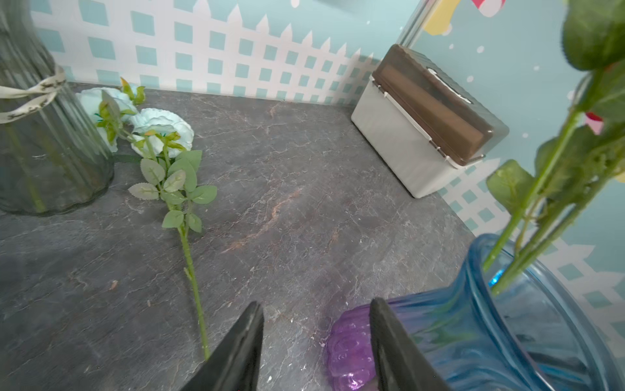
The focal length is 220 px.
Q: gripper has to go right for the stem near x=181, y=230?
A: No.
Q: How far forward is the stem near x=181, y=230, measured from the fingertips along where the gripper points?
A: 159 mm or so.
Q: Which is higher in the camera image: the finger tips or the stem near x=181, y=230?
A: In the camera image, the stem near x=181, y=230 appears higher than the finger tips.
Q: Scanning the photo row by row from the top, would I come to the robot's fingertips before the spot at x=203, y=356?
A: Yes.
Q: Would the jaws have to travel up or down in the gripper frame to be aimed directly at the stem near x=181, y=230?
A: You'd move down.
